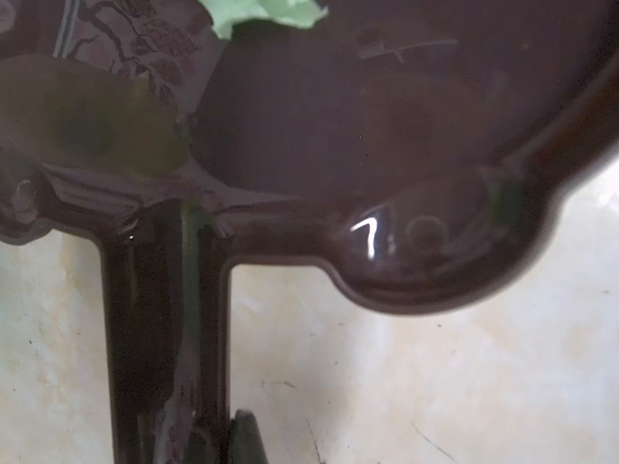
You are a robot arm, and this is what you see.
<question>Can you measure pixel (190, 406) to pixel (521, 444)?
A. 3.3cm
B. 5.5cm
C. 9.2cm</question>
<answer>C.</answer>
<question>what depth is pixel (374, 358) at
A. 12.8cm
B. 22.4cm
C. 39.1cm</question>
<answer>A.</answer>
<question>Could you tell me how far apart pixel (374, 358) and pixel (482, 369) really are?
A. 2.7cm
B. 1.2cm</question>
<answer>A.</answer>
